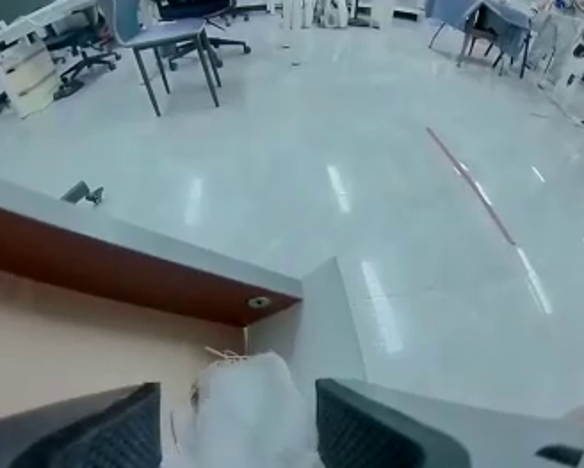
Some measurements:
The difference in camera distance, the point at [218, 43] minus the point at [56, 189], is 1.0 meters.
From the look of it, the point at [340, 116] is 1.4 meters from the camera.
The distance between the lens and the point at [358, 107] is 1.5 meters.
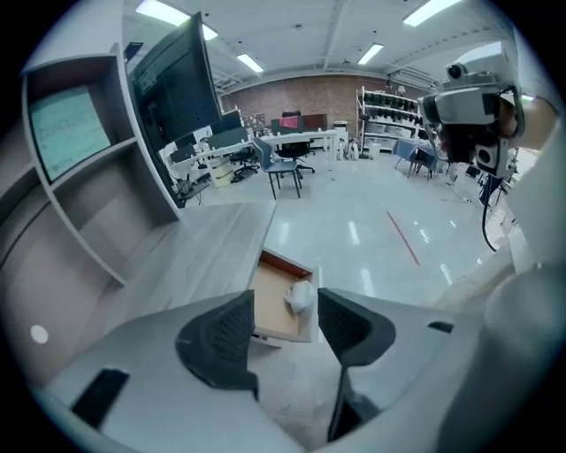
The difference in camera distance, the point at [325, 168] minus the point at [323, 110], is -0.8 meters.
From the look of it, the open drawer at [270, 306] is 0.3 meters from the camera.
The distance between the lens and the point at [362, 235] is 1.2 meters.
